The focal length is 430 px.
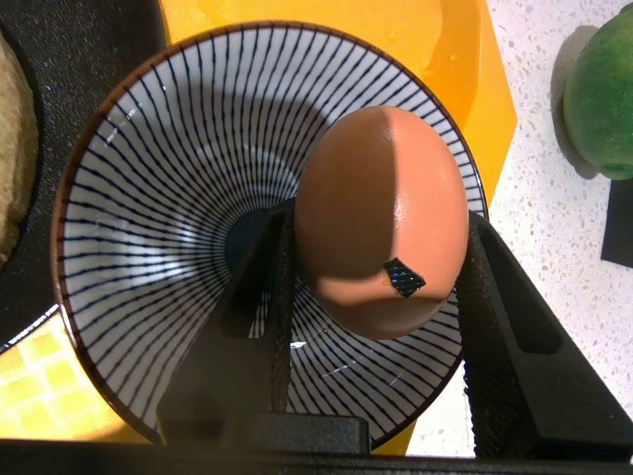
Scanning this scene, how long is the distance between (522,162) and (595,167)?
0.055 m

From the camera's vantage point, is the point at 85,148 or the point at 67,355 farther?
the point at 67,355

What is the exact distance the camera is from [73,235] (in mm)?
87

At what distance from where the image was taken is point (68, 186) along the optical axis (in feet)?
0.271

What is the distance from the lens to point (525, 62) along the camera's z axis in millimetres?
211

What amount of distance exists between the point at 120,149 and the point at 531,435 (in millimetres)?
96

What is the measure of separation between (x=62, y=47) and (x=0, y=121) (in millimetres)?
29

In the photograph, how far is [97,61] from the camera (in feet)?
0.414

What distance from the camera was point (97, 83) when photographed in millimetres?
126

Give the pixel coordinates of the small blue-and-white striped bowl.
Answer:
(175,218)

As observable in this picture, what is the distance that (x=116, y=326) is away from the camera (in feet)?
0.319

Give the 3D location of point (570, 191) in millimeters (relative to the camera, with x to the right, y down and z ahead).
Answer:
(136, -25, 221)

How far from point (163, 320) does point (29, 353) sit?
5.4 cm

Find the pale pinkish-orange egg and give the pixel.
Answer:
(380, 221)

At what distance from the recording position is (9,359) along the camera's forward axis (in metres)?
0.134

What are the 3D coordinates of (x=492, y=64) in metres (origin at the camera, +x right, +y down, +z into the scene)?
(0.075, -0.073, 0.176)

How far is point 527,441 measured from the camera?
0.207 ft

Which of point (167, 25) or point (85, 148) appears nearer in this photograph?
point (85, 148)

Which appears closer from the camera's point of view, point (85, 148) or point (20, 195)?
point (85, 148)
